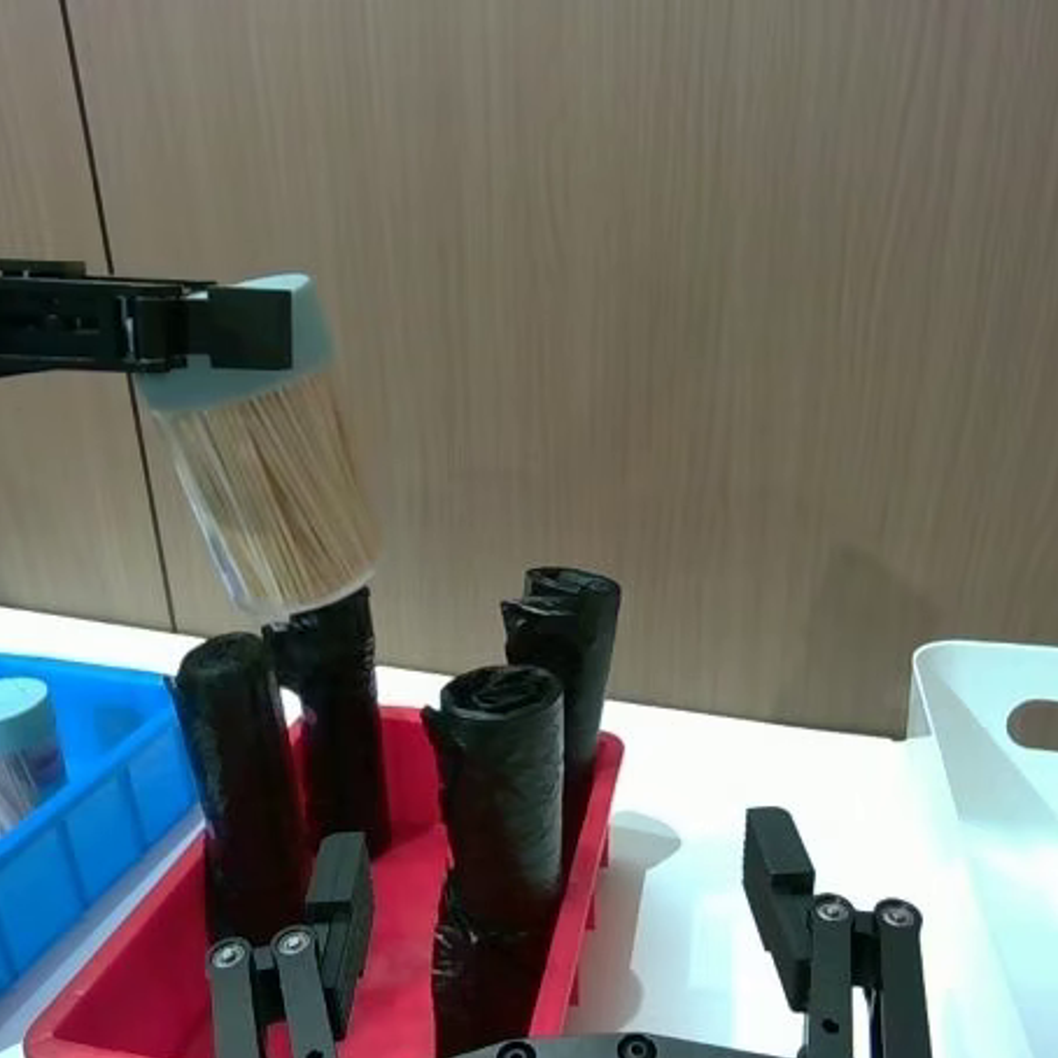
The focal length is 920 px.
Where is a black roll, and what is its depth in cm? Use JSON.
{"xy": [227, 697], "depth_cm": 35.6}
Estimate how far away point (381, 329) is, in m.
0.618
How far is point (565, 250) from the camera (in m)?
0.562
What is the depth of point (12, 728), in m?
0.481
